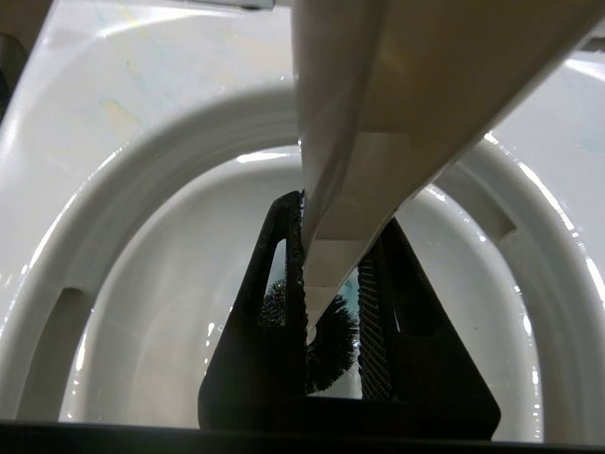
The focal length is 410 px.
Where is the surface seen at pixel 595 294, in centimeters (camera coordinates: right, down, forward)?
(14.1, 3.3, 19.9)

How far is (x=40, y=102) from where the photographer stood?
229mm

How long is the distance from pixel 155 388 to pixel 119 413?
0.03 metres

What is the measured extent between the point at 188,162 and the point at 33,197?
89mm

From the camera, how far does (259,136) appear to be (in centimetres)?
26.9

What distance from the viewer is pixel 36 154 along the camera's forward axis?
0.717 ft

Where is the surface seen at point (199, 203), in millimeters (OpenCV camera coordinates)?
(-74, -17, 288)

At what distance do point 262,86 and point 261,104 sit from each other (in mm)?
12

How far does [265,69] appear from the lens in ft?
0.77

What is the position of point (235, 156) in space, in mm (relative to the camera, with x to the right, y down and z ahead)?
(-47, -49, 277)

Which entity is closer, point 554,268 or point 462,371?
point 462,371

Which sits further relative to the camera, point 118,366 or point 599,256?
point 118,366

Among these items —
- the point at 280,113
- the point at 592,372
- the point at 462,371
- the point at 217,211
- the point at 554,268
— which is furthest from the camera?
the point at 217,211

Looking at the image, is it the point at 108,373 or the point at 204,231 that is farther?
the point at 204,231

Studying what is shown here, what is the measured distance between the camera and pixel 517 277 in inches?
10.18

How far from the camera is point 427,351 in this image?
0.08 m

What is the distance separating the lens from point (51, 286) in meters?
0.21

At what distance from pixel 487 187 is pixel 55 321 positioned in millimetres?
259

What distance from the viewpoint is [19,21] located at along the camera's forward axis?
554mm

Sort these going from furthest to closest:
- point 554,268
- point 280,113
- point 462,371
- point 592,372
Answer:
point 280,113 → point 554,268 → point 592,372 → point 462,371

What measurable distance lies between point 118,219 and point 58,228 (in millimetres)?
40

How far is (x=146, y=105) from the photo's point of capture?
0.23 m

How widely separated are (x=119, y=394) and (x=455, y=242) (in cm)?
25.0
